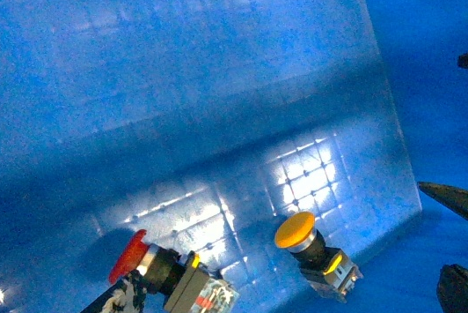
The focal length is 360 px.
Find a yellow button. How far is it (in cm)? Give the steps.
Position in the image: (295, 231)
Opposite edges: (278, 247), (312, 213)
Apparent size = √((312 − 278)² + (247 − 213)²) = 48 px
Real size ≈ 3.7 cm
Depth = focal length × real size / apparent size = 360 × 3.7 / 48 = 27.8 cm
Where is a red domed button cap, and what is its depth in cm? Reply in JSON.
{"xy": [128, 262], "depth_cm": 21.4}
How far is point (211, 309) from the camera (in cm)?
23.7
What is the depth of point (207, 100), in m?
0.269
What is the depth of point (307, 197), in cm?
31.8
